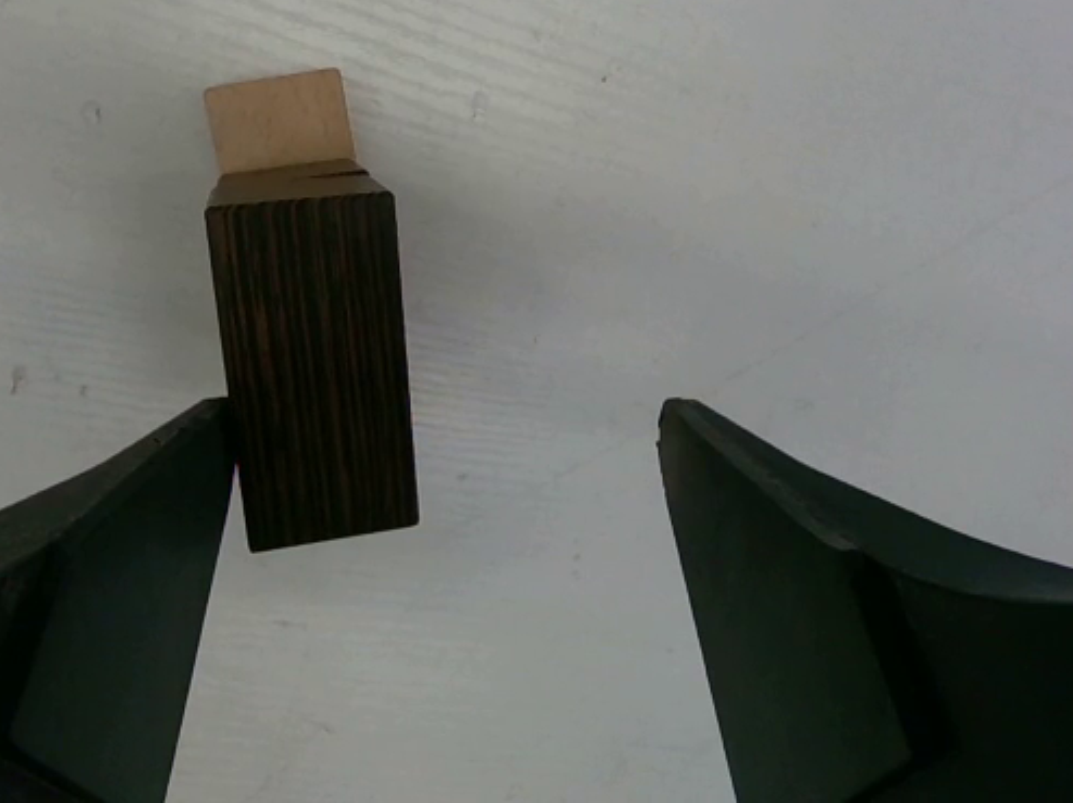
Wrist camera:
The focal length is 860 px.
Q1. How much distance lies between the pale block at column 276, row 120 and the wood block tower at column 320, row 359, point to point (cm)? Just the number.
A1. 6.9

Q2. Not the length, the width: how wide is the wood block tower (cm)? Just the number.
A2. 2.9

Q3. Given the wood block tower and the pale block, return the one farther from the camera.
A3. pale block

